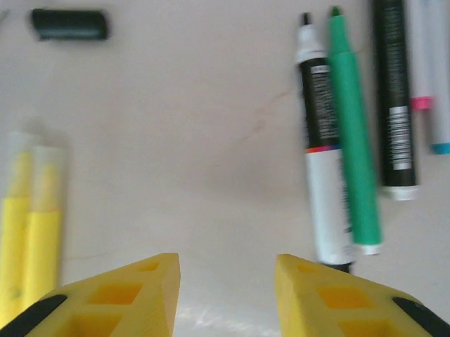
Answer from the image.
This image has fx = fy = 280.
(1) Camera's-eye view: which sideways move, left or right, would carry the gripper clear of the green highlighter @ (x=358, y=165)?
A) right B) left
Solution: B
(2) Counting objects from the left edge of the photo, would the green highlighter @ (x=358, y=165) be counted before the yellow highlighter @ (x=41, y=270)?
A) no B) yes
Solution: A
